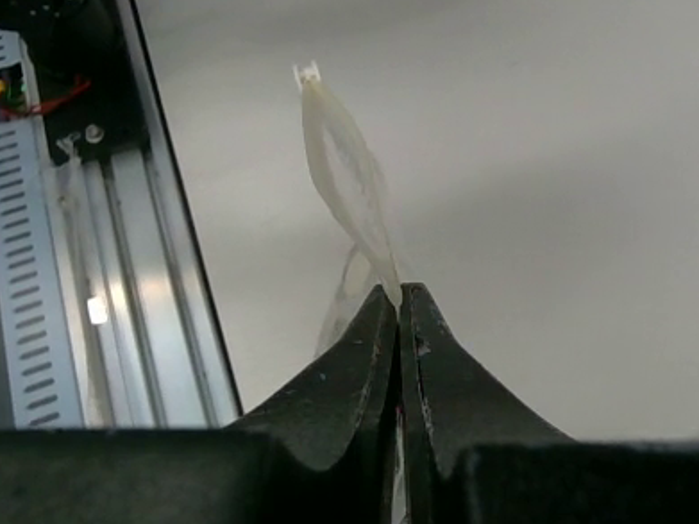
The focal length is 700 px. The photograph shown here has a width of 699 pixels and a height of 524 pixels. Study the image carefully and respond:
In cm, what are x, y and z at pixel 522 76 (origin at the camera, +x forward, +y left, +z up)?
(53.6, -13.7, 14.7)

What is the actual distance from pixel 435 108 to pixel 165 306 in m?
0.242

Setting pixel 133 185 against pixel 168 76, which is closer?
pixel 133 185

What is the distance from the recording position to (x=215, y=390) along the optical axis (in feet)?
1.493

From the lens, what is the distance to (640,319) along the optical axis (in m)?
0.456

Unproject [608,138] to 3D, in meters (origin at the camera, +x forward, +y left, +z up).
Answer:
(0.509, -0.196, 0.093)

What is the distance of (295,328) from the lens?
469 millimetres

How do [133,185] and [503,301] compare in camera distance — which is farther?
[133,185]

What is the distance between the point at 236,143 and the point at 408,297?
414 millimetres

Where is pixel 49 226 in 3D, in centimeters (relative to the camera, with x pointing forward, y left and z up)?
(50.4, 20.7, 2.6)

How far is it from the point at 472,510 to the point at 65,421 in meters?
0.461

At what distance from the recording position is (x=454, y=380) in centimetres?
9.4

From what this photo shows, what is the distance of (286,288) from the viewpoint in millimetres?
480

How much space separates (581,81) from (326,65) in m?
0.203

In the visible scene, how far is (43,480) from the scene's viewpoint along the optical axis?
35 mm

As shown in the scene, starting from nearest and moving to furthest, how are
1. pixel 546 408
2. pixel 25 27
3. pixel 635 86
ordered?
pixel 546 408 → pixel 25 27 → pixel 635 86

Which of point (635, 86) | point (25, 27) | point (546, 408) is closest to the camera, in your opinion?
point (546, 408)

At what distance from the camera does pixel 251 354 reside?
1.522 ft

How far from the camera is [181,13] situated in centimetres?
57.6

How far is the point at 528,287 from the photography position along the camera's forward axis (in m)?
0.470

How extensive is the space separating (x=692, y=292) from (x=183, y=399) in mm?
342

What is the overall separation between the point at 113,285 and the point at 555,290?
0.296 meters

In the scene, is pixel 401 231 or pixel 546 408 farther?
pixel 401 231
